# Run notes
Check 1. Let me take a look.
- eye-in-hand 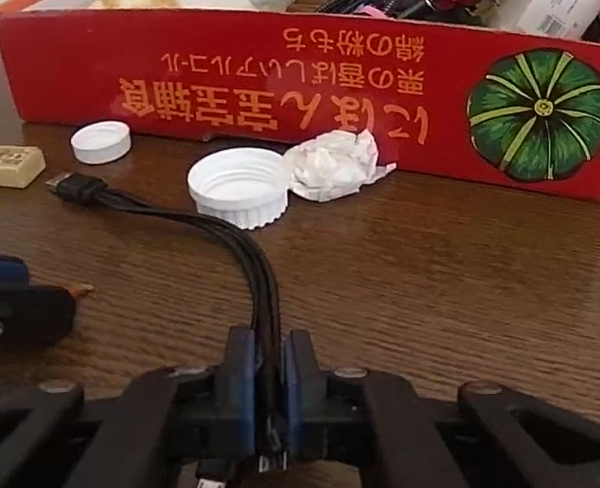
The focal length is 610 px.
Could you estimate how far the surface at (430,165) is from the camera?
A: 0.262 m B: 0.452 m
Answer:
A
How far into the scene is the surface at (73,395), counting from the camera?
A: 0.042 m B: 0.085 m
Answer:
B
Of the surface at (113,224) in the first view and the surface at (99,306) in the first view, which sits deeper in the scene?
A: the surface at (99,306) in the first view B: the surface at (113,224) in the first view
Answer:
B
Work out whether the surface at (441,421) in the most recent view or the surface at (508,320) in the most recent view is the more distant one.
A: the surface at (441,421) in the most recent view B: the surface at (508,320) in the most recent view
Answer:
B
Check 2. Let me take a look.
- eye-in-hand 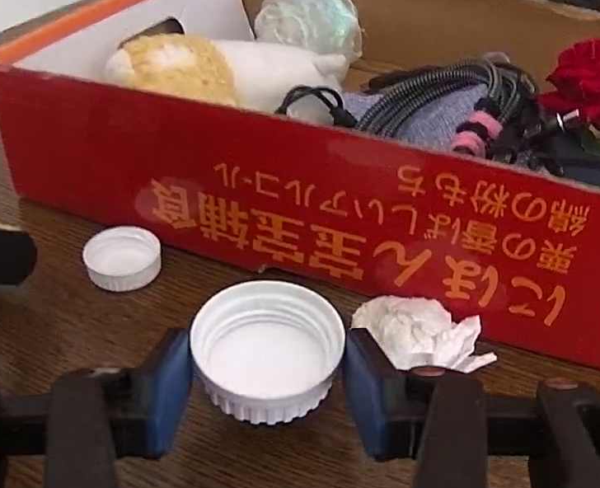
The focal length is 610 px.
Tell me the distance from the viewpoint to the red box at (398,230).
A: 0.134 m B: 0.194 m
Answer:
B
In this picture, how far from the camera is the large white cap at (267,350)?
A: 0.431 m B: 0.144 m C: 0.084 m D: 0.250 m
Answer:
B
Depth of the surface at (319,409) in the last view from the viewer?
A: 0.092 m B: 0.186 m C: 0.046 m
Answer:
B
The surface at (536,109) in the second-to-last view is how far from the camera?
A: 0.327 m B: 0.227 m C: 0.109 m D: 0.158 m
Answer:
B
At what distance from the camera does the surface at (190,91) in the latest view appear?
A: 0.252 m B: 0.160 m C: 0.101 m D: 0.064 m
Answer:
A
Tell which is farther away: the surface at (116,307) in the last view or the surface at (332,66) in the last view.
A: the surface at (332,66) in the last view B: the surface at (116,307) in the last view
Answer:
A
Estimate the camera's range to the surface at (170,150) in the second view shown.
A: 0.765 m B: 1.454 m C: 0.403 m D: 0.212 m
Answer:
D
